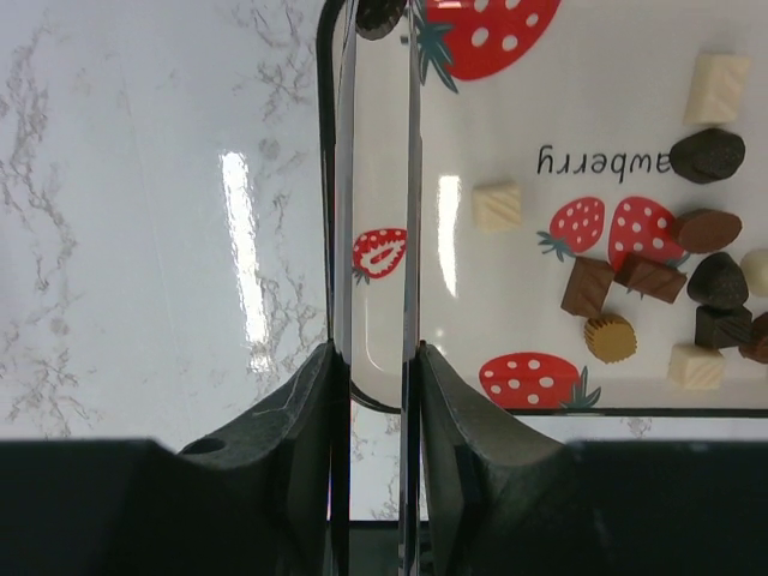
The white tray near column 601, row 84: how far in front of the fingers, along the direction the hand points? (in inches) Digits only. 6.8
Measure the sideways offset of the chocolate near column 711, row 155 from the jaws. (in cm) right by 18.4
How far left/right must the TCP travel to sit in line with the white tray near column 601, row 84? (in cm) right by 12.6
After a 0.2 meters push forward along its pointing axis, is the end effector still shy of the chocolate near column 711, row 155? no
